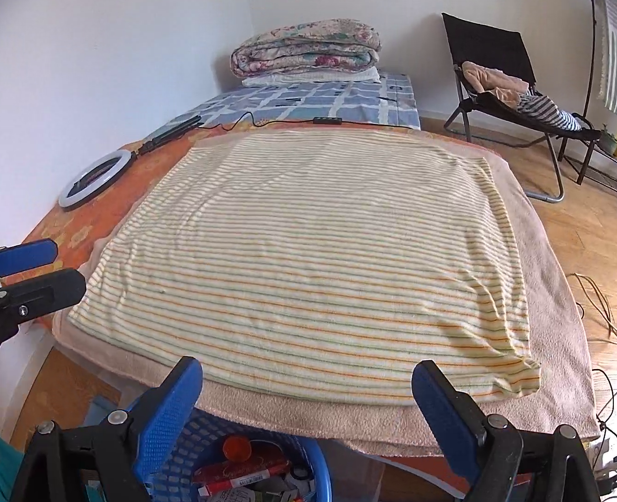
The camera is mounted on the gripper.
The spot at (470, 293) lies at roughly twenty-five centimetres from the camera.
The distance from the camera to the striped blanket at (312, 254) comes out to thirty centimetres.
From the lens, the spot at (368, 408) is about nineteen centimetres away.
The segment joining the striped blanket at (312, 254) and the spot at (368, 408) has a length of sixteen centimetres.
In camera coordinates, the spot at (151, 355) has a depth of twenty-two centimetres.
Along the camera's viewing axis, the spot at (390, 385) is nineteen centimetres out.
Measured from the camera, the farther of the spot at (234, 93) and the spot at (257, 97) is the spot at (234, 93).
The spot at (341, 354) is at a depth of twenty-two centimetres.
